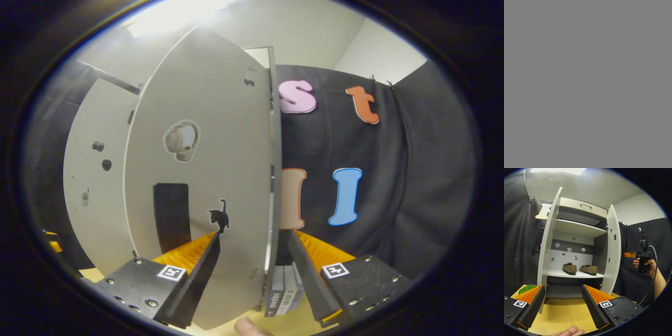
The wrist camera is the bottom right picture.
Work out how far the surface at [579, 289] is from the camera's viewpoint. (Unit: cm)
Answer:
Depth: 59.8 centimeters.
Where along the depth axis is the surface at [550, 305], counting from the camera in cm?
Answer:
I'd estimate 38.3 centimeters.
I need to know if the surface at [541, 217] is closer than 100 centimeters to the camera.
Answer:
Yes
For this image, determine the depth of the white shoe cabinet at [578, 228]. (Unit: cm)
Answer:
The white shoe cabinet at [578, 228] sits about 66.0 centimeters away.
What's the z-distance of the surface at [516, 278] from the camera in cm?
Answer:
Its depth is about 48.0 centimeters.
